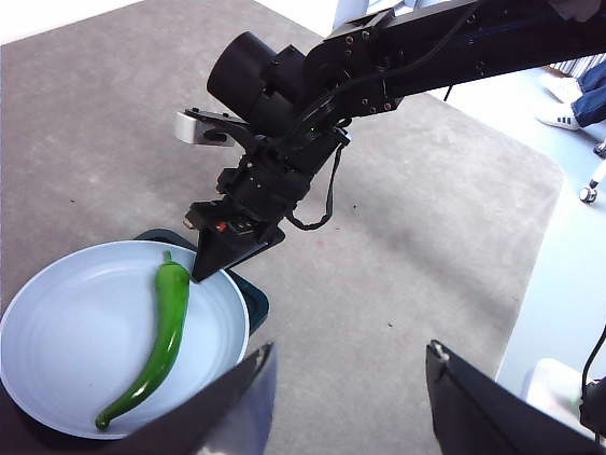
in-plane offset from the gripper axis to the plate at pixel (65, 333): Left: 25.7 centimeters; down: 14.4 centimeters.
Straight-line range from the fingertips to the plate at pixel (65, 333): 40.7 centimeters.
